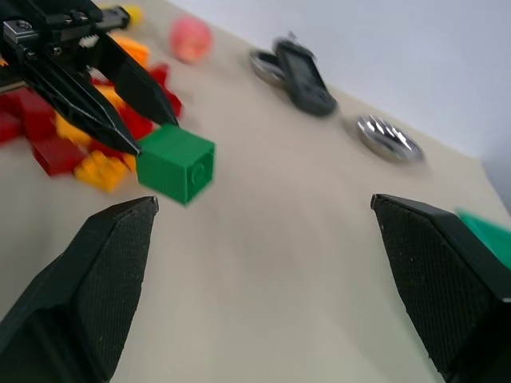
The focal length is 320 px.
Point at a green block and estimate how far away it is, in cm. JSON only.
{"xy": [176, 159], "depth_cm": 18.2}
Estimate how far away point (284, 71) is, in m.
0.59
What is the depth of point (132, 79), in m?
0.22
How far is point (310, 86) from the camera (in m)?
0.58
